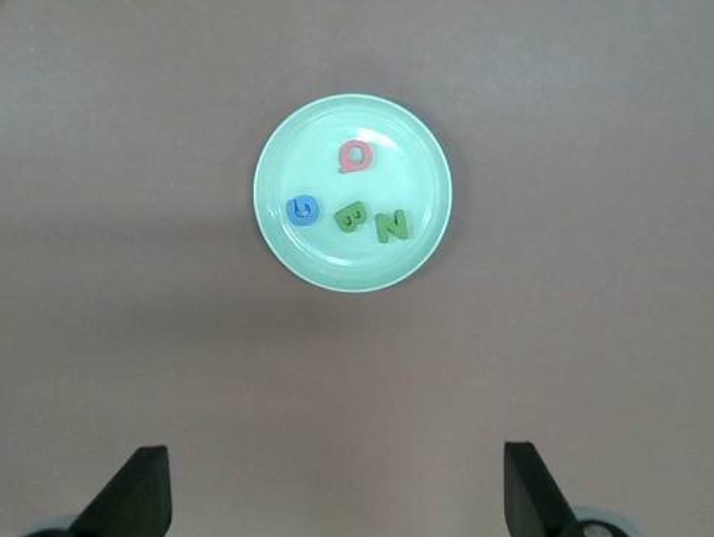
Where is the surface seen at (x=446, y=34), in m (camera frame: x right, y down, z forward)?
(0.088, -0.230, 0.546)

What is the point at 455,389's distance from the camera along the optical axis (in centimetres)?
63.2

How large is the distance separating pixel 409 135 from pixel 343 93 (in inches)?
3.12

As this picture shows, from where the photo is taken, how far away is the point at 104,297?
0.631 meters

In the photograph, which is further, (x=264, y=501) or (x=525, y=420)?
(x=264, y=501)

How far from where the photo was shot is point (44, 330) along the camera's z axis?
645mm

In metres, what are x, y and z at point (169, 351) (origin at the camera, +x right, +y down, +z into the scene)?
(-0.209, 0.092, 0.641)

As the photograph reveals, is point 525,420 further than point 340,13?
Yes

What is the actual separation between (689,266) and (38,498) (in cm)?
78.8

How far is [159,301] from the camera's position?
0.628 meters

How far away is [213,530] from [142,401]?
0.180 m

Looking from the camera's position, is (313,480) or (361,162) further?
(313,480)

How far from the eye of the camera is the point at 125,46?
568 millimetres

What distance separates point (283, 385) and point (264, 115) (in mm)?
294

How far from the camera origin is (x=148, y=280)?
2.045 feet

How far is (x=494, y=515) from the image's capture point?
2.182 ft

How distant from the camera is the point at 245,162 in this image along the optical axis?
1.927 feet

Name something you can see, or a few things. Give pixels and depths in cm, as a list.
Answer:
- pale mint plate (340, 263): 59.9 cm
